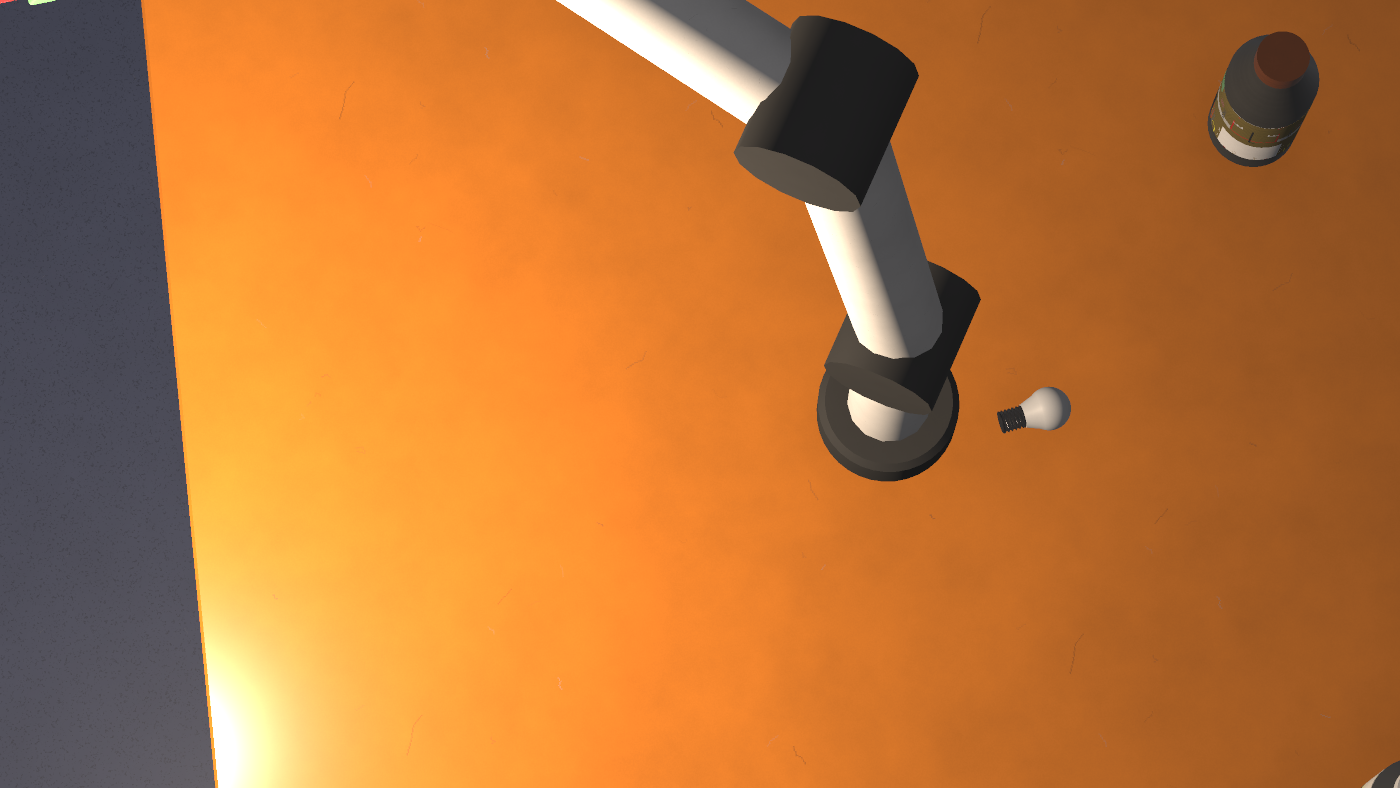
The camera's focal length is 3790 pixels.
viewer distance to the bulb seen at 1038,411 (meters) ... 2.21
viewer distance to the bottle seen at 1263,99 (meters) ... 2.17
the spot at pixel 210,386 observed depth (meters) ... 2.24
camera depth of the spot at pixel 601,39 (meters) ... 2.29
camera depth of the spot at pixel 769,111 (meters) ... 1.71
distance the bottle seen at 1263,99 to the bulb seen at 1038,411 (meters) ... 0.22
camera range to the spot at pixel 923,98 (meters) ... 2.28
